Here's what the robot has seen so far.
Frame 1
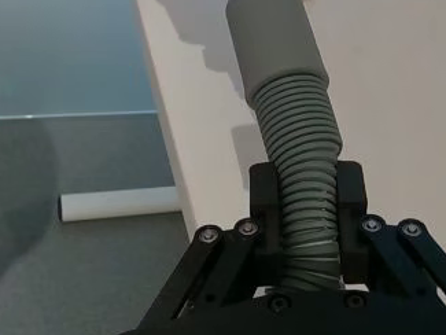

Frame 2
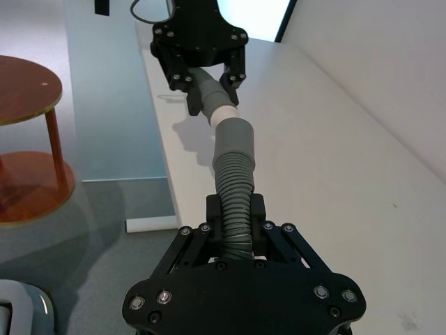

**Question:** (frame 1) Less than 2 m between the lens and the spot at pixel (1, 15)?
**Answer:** Yep

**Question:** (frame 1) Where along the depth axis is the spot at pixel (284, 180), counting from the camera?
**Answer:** 0.169 m

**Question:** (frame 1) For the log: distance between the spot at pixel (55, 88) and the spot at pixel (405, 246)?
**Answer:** 1.208 m

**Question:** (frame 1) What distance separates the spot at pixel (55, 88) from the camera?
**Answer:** 1.260 m

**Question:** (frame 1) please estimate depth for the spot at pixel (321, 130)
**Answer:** 0.171 m

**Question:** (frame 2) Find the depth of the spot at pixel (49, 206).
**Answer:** 1.091 m

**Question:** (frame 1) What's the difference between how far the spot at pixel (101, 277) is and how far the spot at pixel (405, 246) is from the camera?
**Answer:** 0.959 m

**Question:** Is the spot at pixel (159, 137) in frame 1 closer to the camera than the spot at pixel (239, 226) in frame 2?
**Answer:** Nope

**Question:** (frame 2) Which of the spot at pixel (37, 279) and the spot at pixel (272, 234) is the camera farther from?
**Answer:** The spot at pixel (37, 279)

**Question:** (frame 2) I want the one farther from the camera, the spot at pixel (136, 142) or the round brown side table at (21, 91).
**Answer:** The spot at pixel (136, 142)

